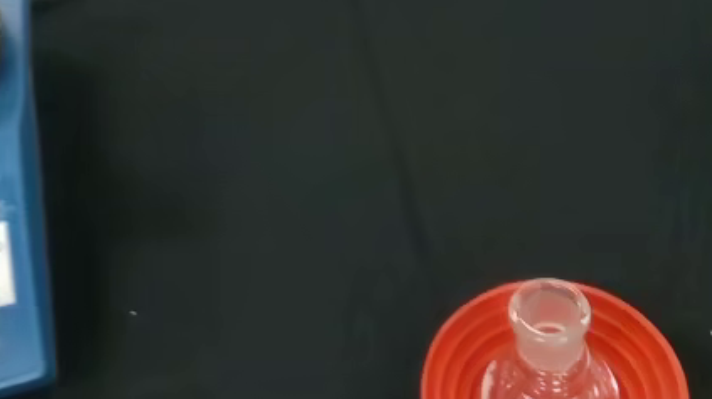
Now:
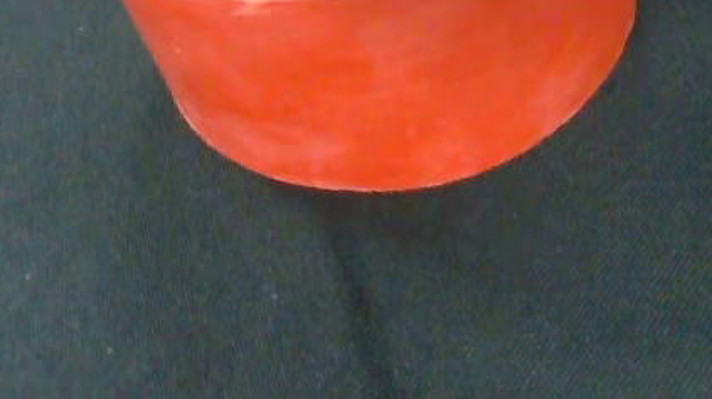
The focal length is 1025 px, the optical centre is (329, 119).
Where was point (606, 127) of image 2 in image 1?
out of view
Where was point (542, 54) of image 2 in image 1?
out of view
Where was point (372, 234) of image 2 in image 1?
out of view
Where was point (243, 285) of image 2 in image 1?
out of view
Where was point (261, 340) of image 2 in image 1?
out of view
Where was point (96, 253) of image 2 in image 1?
out of view
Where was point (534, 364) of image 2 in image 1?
out of view
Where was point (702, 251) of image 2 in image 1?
out of view
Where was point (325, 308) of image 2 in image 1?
out of view
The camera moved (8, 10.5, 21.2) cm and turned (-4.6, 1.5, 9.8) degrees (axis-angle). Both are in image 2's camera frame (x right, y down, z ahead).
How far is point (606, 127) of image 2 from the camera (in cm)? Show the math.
Match in image 1: out of view, so can't triangulate
Depth by eye: about 17.5 cm
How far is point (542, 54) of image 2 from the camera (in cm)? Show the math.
Match in image 1: out of view, so can't triangulate
Depth by eye: about 16.0 cm
